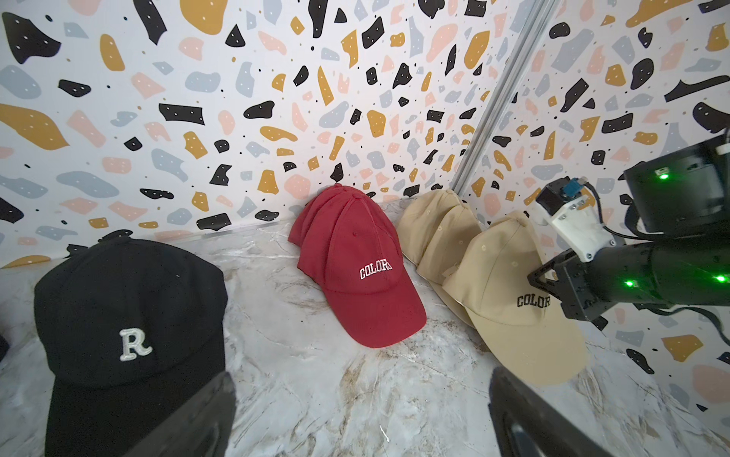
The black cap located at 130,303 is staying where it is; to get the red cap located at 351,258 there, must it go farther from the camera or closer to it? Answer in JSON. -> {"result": "closer"}
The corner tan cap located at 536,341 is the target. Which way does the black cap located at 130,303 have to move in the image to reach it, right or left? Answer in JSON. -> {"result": "right"}
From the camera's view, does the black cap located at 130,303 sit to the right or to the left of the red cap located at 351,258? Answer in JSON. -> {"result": "left"}
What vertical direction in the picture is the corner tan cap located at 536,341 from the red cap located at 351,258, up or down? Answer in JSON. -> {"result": "down"}
